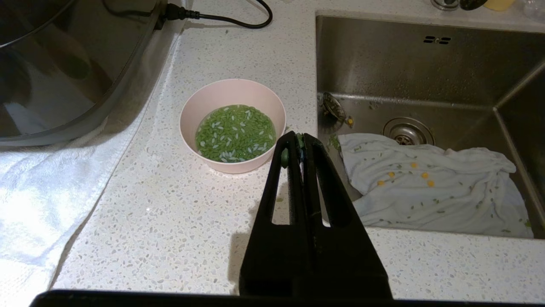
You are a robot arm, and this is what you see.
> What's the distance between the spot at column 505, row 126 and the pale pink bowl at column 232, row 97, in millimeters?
657 mm
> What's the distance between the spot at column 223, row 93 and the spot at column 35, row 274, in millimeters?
281 mm
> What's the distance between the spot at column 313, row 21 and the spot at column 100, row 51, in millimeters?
343 mm
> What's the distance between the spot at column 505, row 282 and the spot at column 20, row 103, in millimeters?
479 mm
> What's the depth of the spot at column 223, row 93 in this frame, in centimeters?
34.8 cm
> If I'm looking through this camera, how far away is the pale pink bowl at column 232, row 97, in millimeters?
353 mm
